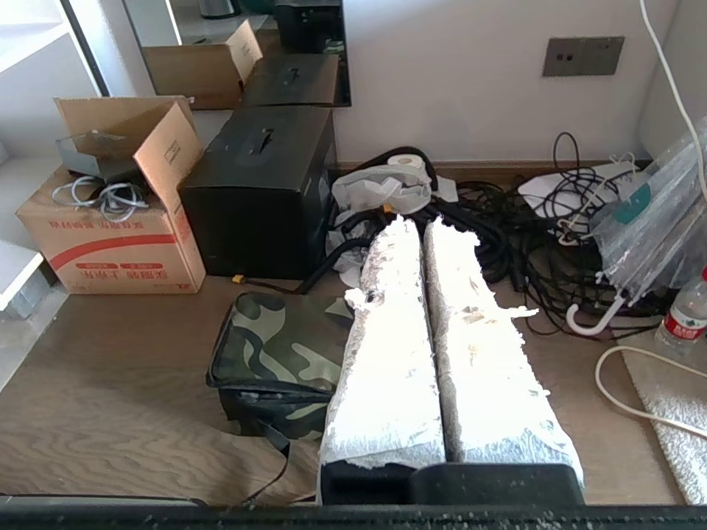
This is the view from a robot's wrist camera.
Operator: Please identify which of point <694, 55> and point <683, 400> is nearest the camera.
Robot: Point <683, 400>.
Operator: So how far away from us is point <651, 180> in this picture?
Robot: 31.2 in.
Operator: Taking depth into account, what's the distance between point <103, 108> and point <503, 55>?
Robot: 36.8 in.
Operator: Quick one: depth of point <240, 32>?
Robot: 45.4 in.
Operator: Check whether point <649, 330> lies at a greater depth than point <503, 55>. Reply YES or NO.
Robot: NO.
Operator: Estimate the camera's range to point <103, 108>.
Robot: 42.9 in.
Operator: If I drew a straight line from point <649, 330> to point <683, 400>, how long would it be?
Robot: 6.2 in.
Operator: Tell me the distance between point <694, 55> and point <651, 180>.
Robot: 16.8 in.
